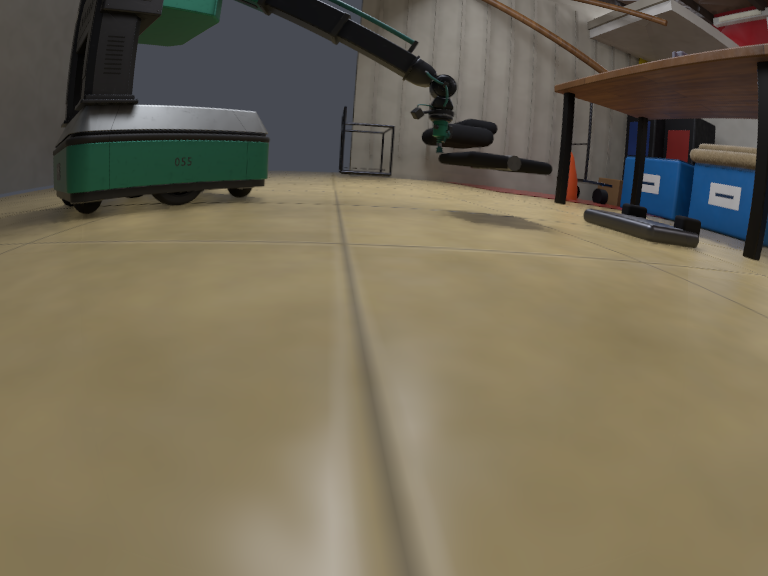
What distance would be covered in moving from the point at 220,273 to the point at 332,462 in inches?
9.94

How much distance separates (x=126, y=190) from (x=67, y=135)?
0.657 ft

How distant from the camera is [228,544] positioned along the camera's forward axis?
0.280ft

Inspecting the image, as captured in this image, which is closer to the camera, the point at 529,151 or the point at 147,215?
the point at 147,215

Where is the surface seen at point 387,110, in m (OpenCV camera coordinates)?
(0.040, -2.025, 4.100)

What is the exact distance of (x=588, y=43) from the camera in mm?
4055

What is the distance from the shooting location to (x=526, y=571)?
0.269ft

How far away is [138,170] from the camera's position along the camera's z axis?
0.715m

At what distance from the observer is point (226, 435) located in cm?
13.1

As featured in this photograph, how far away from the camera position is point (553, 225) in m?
0.935

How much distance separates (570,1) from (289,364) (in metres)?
5.974

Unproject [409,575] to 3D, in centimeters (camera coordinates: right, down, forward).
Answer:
(0.7, 7.6, 8.3)

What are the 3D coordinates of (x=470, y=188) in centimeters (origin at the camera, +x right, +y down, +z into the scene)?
(72.3, -83.1, 310.7)

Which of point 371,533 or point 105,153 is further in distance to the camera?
point 105,153

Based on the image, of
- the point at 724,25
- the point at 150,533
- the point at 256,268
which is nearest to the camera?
the point at 150,533

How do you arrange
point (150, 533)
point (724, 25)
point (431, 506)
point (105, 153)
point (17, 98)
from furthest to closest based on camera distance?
point (724, 25)
point (17, 98)
point (105, 153)
point (431, 506)
point (150, 533)

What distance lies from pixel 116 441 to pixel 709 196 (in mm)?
3970

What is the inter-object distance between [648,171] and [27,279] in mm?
4430

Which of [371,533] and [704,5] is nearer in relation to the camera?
[371,533]

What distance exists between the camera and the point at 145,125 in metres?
0.702

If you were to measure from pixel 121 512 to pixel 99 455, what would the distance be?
0.031 metres

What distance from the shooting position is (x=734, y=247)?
1326 millimetres

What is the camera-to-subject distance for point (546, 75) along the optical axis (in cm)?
415.8
